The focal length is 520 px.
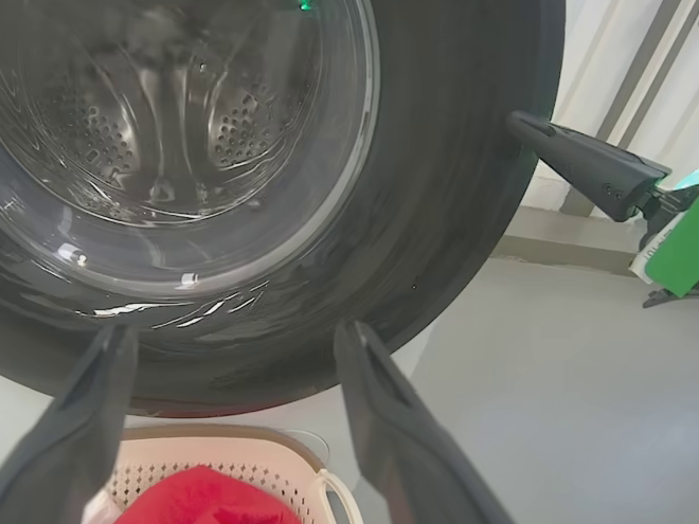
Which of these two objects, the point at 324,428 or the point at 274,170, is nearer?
the point at 274,170

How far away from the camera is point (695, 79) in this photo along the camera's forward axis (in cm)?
153.4

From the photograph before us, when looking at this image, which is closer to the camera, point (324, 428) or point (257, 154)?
point (257, 154)

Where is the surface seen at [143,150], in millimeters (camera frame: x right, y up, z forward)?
(-158, 86, 380)

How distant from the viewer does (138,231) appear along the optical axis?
1.317 feet

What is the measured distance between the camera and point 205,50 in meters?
0.352

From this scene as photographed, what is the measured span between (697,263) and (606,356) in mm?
999

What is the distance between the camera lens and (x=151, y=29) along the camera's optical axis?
1.096 ft

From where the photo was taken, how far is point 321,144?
1.244 feet

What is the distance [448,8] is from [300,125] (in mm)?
123

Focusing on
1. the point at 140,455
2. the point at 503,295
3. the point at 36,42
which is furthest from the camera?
the point at 503,295

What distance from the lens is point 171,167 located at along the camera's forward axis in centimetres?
39.2

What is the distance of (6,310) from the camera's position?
34.9 centimetres

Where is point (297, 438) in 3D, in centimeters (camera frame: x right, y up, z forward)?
(-5.6, -18.9, 55.4)

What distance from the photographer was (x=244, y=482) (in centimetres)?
52.1

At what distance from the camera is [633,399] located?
3.414ft

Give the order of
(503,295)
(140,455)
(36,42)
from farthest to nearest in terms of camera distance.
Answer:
(503,295)
(140,455)
(36,42)

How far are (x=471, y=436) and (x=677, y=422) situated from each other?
427mm

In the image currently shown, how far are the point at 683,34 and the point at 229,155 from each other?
4.869ft

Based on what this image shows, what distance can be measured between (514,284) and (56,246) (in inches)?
43.80

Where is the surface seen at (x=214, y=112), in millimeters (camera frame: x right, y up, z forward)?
(-100, 112, 378)

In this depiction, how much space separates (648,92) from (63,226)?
1578mm
